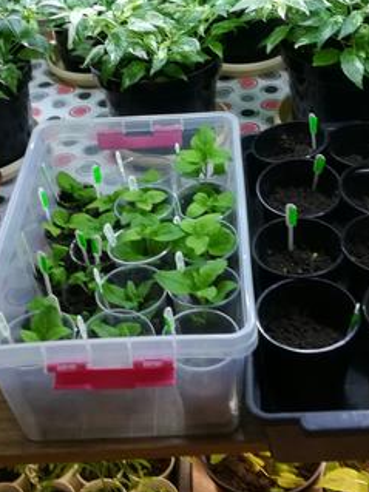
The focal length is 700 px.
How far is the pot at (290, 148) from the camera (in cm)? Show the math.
Opposite edges: (248, 151), (325, 135)
Physical span: about 10.9 cm
Apparent span = sqrt((325 - 248)^2 + (151 - 135)^2) = 79 px
Distance from the camera = focal length * physical span / apparent span = 700 * 10.9 / 79 = 96.6 cm
